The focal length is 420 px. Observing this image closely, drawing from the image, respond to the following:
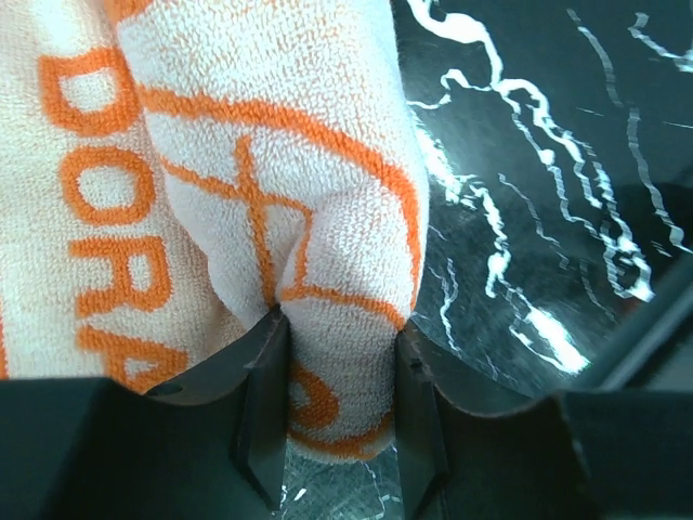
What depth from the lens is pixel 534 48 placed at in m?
0.191

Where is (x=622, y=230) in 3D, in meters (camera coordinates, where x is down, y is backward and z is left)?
(-0.018, -0.219, -0.144)

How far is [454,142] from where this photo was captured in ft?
0.605

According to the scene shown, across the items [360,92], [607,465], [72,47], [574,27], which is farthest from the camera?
[574,27]

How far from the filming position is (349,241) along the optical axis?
103 millimetres

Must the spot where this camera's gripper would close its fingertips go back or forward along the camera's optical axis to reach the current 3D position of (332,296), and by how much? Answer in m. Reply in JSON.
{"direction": "back", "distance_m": 0.043}

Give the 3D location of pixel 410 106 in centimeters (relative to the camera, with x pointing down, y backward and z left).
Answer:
(-6.6, -17.7, -2.6)

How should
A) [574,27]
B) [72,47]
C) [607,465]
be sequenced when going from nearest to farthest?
[607,465], [72,47], [574,27]

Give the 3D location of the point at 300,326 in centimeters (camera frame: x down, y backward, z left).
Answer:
(1.7, -11.3, 1.3)

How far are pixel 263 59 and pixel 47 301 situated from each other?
100 millimetres

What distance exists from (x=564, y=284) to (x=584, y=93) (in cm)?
9.3

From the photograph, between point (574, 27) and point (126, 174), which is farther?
point (574, 27)

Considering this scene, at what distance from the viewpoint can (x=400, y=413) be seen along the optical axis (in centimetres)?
12.1

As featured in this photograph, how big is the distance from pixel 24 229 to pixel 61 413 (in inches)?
4.83

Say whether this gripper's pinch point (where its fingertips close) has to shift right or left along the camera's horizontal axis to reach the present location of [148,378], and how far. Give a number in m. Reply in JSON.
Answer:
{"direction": "left", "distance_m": 0.063}

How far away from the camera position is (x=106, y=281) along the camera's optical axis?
0.132m

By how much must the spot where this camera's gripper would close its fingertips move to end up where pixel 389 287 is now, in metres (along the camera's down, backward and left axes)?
(-0.013, 0.041, -0.012)

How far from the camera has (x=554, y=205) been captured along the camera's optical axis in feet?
0.671

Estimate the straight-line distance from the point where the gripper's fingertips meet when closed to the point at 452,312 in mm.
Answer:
67

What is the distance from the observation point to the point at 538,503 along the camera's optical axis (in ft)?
0.141

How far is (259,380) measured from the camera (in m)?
0.086

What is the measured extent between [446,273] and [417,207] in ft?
0.284

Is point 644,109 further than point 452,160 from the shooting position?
Yes

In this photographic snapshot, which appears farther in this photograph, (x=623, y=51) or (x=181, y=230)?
(x=623, y=51)

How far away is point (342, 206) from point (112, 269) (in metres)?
0.079

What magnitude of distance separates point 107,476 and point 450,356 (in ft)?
0.243

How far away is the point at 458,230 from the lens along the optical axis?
0.190 m
